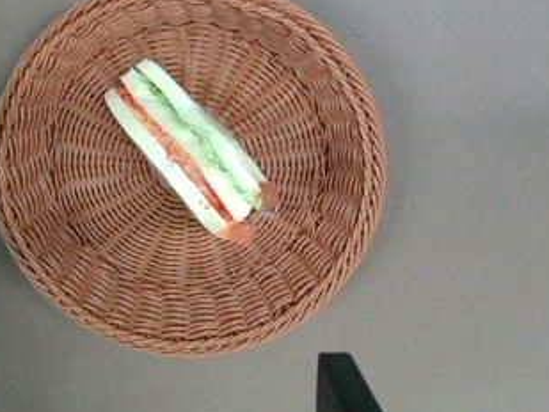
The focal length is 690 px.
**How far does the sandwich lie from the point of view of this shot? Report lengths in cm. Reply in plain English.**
The distance from the camera to the sandwich is 46.1 centimeters.

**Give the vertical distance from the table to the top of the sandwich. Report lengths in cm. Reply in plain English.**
Measured up from the table, the highest point of the sandwich is at 12.3 centimeters.

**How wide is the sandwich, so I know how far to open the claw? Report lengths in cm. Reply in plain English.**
Width-wise, the sandwich comes in at 5.5 centimeters.

